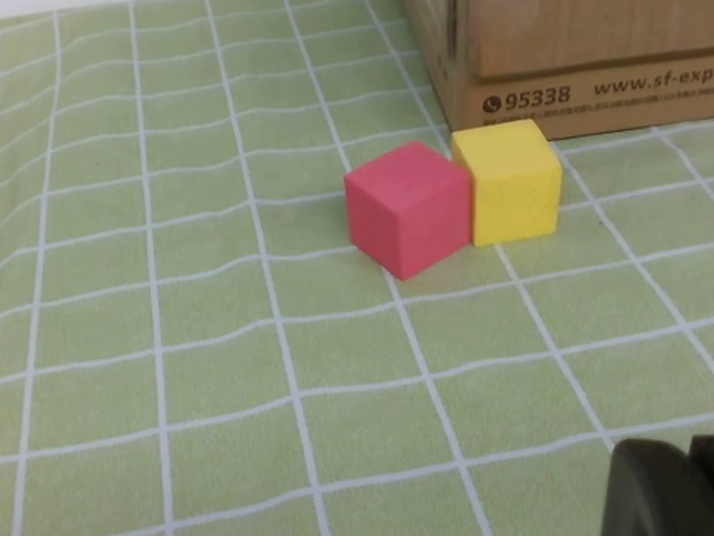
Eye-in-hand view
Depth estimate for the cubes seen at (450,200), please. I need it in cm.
~37.3 centimeters.
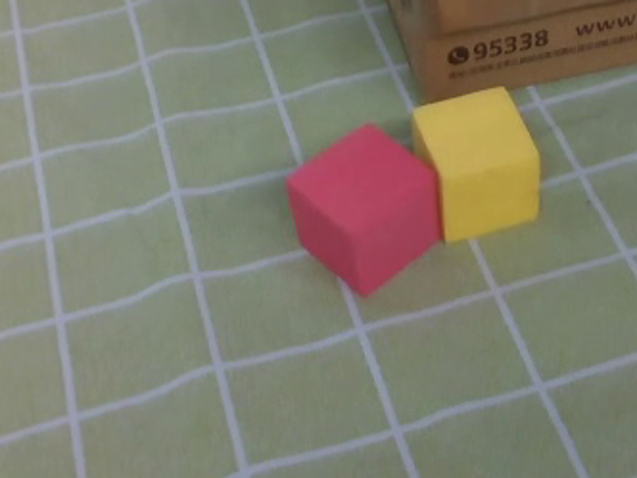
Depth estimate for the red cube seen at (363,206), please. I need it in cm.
~38.4 centimeters.
